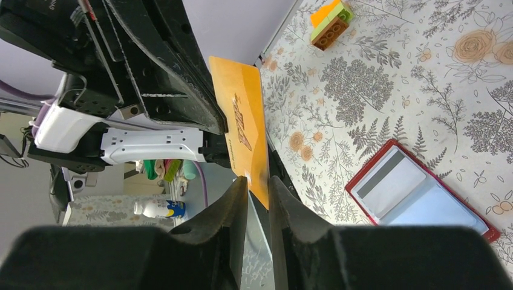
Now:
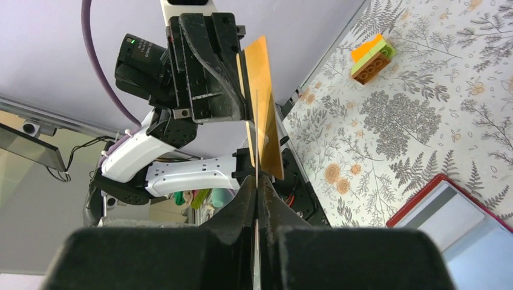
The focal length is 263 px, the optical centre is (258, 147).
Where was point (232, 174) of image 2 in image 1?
[199, 149]
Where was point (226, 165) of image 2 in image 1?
[192, 139]
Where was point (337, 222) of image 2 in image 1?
[303, 188]
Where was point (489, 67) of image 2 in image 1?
[436, 33]
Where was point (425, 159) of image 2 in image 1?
[379, 125]
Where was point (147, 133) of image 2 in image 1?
moved
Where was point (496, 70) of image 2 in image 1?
[442, 36]
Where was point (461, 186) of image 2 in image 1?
[408, 150]
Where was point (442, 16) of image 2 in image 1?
out of view
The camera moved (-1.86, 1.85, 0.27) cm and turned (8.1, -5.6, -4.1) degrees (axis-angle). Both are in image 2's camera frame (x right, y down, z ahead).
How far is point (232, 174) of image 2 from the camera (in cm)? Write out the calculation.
Match in image 1: (199, 149)
Lens distortion: small
With the camera's turn undone = (199, 149) rotated by (-8.1, 5.6, 4.1) degrees = (224, 183)
Shift in y = 183 - 174 = 9 px, too small to triangulate
Depth ≈ 50.9 cm
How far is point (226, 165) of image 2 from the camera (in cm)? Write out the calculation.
Match in image 1: (192, 139)
Lens distortion: small
With the camera's turn undone = (192, 139) rotated by (-8.1, 5.6, 4.1) degrees = (218, 172)
Shift in x = 218 - 226 = -8 px, too small to triangulate
Depth ≈ 52.4 cm
